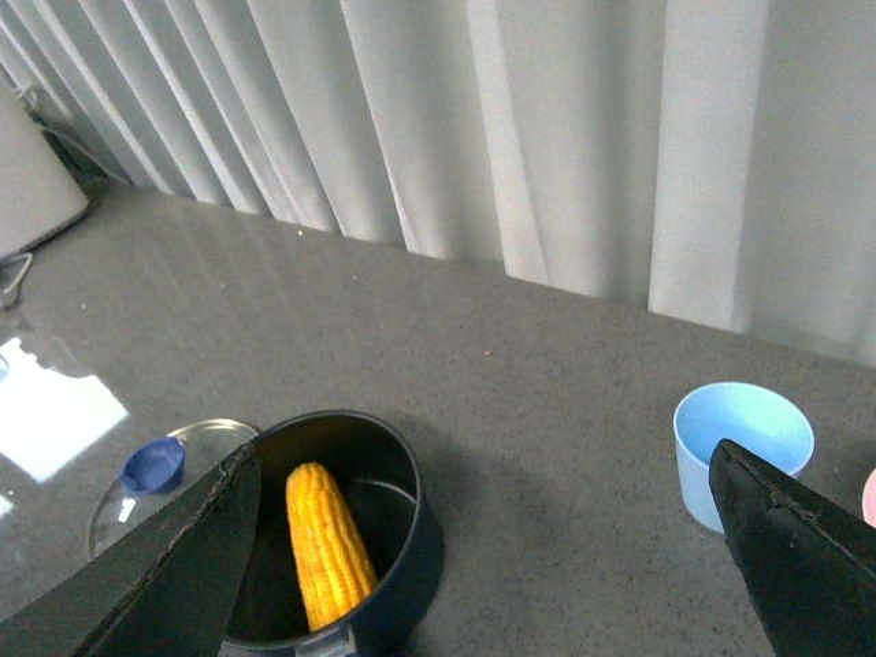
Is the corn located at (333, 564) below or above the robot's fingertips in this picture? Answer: The corn located at (333, 564) appears below the robot's fingertips in the picture.
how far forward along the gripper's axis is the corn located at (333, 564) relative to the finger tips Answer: In the gripper's forward direction, the gap from the tips to the corn located at (333, 564) measures 0.154 m.
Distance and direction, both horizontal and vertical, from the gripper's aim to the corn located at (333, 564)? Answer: Getting the TCP in line with the corn located at (333, 564) takes 0.076 m left and 0.235 m down.
